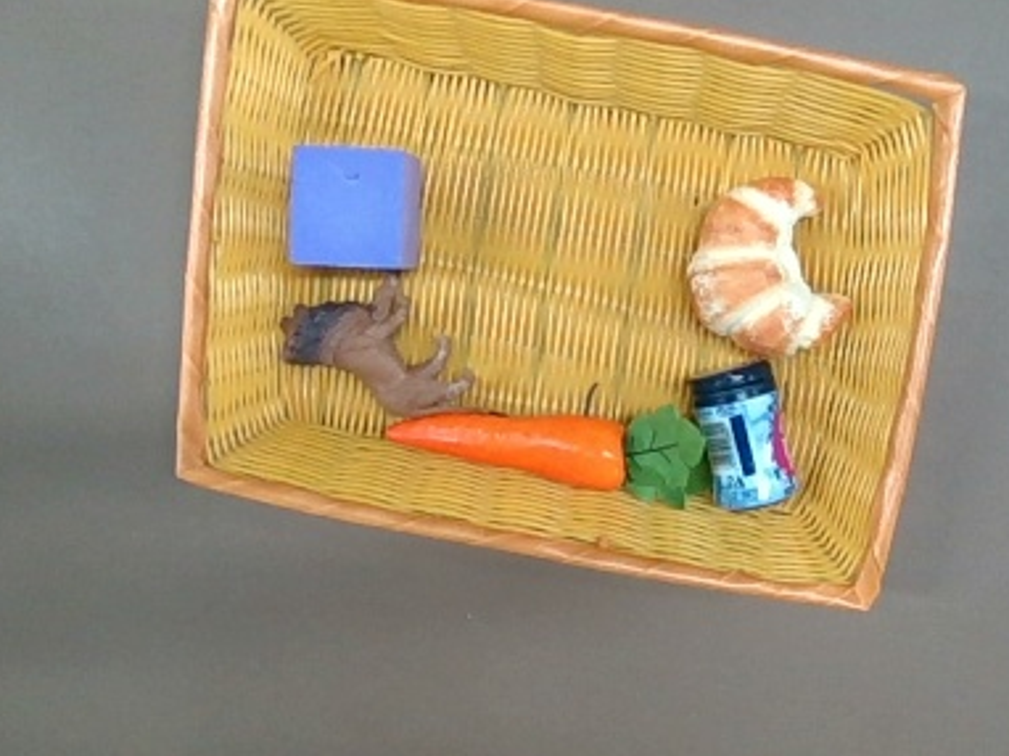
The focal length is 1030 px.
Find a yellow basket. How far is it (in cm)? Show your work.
Location: (244, 183)
Opposite edges: (195, 216), (928, 348)
Span in pixels = √((928 − 195)² + (348 − 216)²) = 745 px
Physical span ≈ 39.5 cm
Distance = focal length × physical span / span in pixels = 1030 × 39.5 / 745 = 54.6 cm
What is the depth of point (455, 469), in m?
0.600
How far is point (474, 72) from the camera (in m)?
0.576
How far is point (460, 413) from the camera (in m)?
0.603
